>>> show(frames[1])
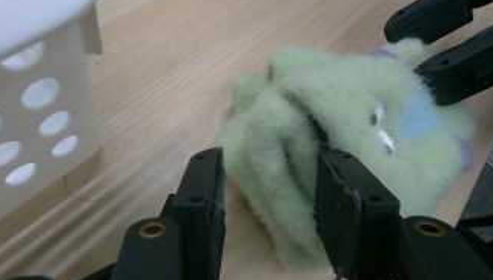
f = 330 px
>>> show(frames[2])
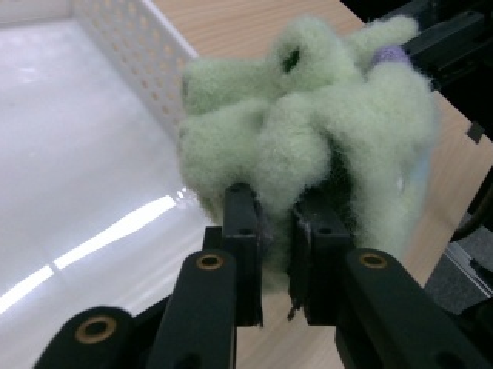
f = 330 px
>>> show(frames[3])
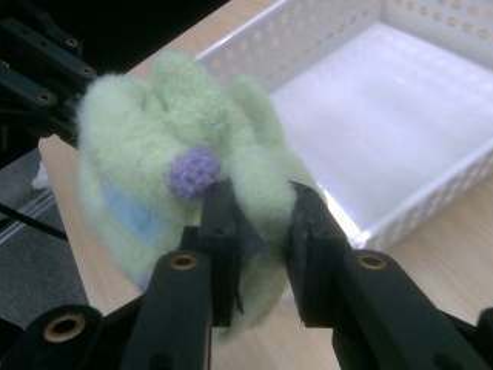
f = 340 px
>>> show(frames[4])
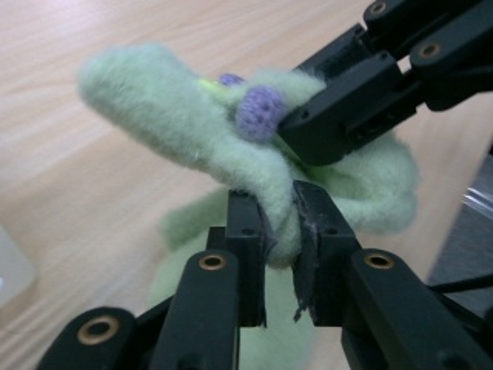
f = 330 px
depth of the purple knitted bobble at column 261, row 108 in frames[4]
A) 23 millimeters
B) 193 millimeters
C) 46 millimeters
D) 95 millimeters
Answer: D
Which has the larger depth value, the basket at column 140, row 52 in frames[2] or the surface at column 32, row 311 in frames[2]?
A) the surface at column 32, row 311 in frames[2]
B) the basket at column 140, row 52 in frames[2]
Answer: B
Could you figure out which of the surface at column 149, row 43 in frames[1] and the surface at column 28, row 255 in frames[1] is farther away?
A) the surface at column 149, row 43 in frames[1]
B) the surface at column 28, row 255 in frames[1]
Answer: A
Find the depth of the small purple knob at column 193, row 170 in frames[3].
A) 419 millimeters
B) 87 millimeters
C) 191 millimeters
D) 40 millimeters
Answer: B
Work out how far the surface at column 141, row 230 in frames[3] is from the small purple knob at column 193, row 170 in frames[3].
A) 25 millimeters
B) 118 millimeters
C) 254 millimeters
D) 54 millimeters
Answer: A
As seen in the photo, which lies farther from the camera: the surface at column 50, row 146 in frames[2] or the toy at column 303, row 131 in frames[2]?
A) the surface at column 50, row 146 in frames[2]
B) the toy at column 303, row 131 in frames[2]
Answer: A
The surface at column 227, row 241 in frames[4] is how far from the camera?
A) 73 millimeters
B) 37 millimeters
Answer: A
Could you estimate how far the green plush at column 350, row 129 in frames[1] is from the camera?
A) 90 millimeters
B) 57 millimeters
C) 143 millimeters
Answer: A
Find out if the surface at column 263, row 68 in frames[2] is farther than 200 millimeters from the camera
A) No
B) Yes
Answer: A
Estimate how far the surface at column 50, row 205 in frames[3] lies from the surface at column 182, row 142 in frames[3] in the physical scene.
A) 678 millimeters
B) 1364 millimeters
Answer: B
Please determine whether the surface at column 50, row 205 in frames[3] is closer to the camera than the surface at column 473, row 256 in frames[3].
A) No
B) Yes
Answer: A
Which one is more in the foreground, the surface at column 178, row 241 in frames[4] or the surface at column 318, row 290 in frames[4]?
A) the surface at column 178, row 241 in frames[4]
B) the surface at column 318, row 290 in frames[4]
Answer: B
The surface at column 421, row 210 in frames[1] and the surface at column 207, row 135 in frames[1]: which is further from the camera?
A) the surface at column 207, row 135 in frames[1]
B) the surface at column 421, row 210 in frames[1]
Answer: A
